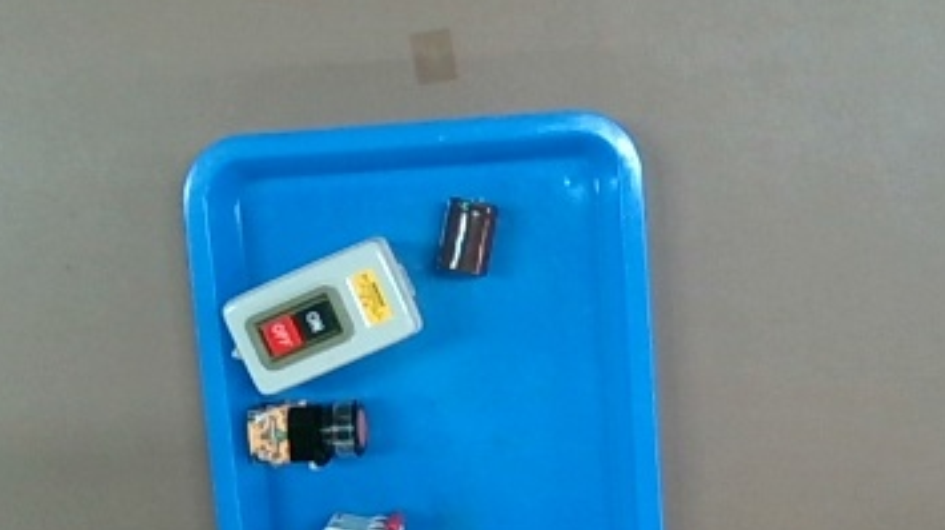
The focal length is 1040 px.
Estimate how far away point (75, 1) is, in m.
0.601
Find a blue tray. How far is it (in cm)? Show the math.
Location: (512, 414)
Endpoints: (207, 417), (653, 385)
Apparent size = √((653 - 207)² + (417 - 385)²) = 447 px
Actual size ≈ 26.2 cm
Distance = focal length × actual size / apparent size = 1040 × 26.2 / 447 = 61.0 cm
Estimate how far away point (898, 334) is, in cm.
63.4
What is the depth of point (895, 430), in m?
0.642
